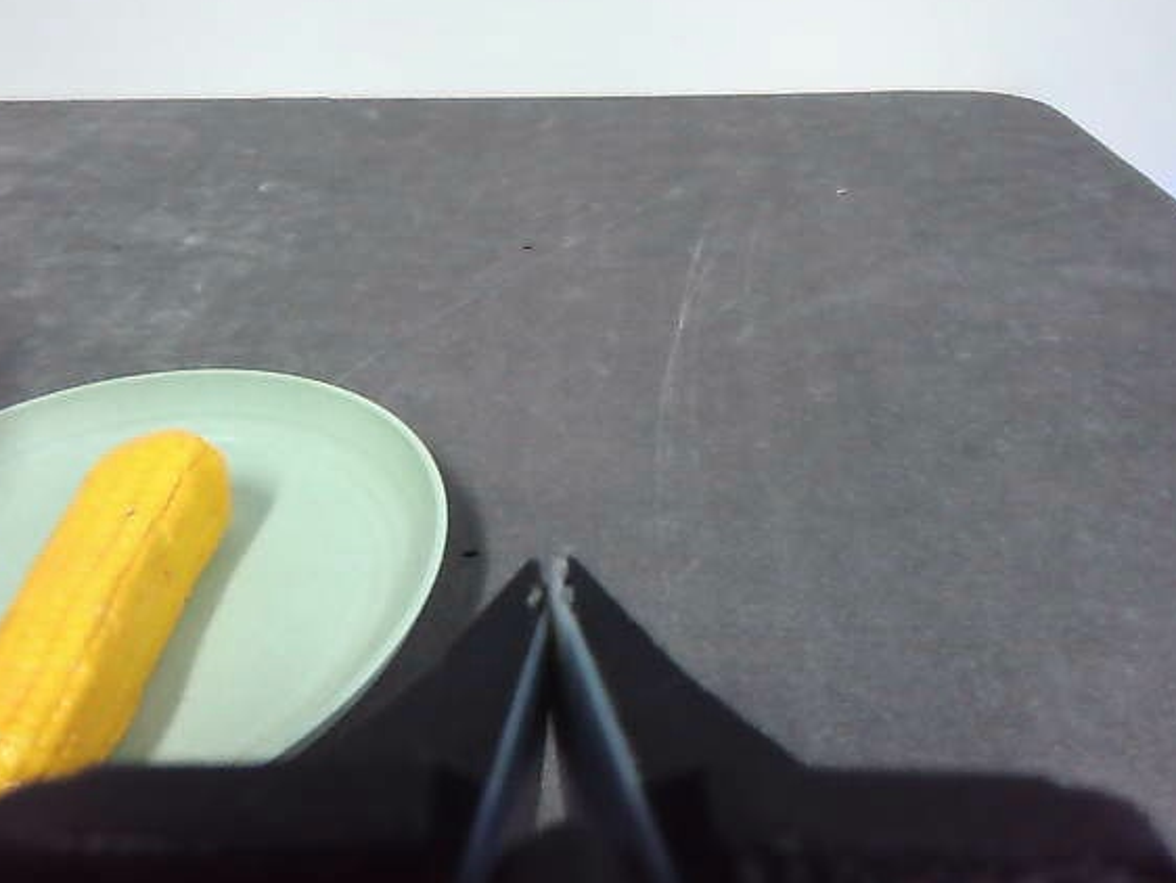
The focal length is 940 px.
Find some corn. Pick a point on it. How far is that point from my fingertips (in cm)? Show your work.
Where the fingertips would meet: pixel (551, 582), depth ≈ 13.4 cm
Corn: pixel (49, 702), depth ≈ 22.1 cm
Forward = object depth - fingertip depth = 22.1 - 13.4 = 8.7 cm
Right of the fingertips ≈ -11.7 cm
Down from the fingertips ≈ 4.4 cm
Total distance = sqrt(forward^2 + right^2 + down^2) = sqrt(8.7^2 + (-11.7)^2 + 4.4^2) = 15.2 cm
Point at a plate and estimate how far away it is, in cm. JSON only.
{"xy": [314, 586], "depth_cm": 29.6}
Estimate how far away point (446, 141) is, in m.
0.670
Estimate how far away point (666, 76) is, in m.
0.740
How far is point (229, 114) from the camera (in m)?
0.734
